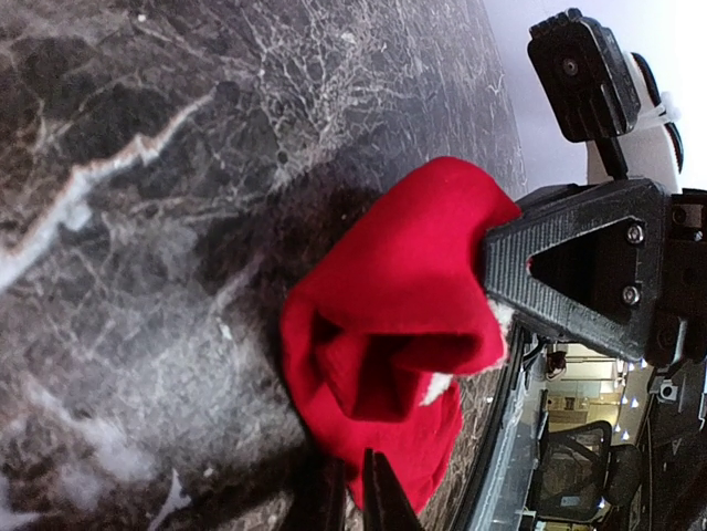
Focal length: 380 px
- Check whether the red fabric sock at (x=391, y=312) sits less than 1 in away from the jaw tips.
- no
